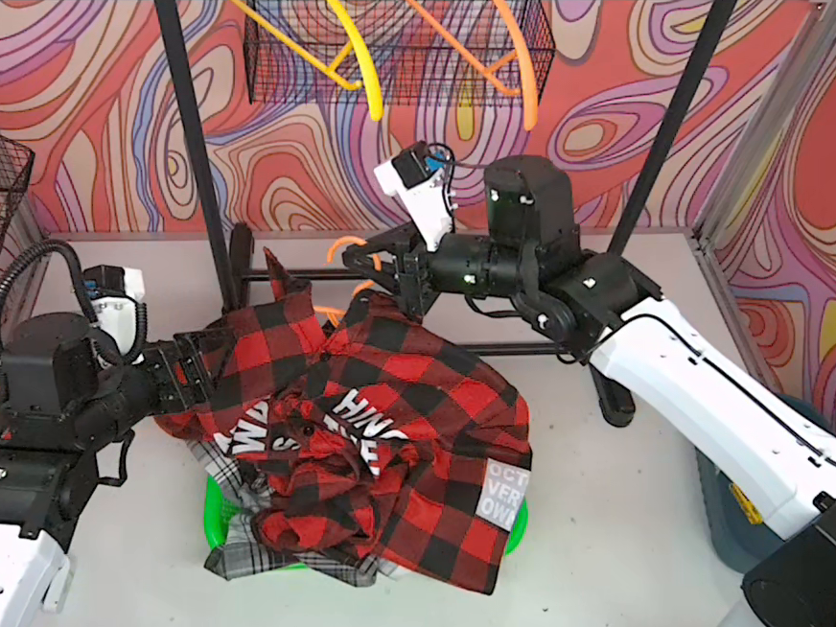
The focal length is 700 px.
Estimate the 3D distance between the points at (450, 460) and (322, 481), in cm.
15.8
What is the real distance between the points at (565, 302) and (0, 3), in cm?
84.3
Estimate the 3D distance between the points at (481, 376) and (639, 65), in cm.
60.7
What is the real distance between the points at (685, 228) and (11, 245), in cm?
118.9
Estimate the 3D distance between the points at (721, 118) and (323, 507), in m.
0.870
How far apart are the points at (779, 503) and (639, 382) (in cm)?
11.7
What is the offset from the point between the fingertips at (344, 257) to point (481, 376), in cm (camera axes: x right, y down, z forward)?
14.0, 12.1, 0.7
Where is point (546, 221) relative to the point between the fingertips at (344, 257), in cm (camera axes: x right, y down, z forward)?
16.0, -1.8, -15.3
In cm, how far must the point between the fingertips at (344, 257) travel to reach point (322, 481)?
23.9
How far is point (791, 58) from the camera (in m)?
0.998
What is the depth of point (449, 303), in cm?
66.5
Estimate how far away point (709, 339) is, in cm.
109.8
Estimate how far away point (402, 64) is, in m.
1.031
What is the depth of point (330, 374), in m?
0.761
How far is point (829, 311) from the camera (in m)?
0.964
